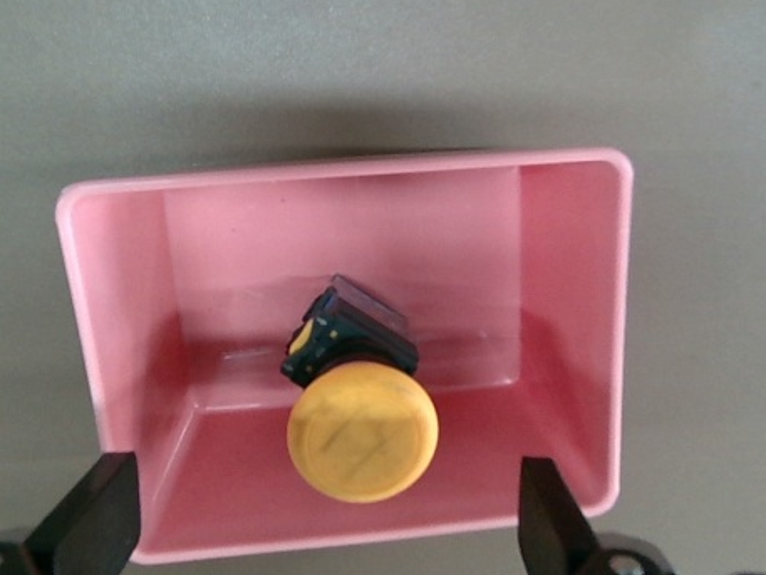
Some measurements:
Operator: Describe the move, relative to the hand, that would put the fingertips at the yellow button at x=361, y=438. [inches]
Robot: Right 0.3 in, up 0.4 in, forward 0.0 in.
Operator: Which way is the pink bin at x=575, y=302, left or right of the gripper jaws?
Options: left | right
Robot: right
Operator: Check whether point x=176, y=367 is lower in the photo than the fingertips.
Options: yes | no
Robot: no
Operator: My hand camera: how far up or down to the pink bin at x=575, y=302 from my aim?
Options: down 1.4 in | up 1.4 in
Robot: up 1.4 in
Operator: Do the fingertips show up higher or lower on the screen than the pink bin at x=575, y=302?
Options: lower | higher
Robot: lower
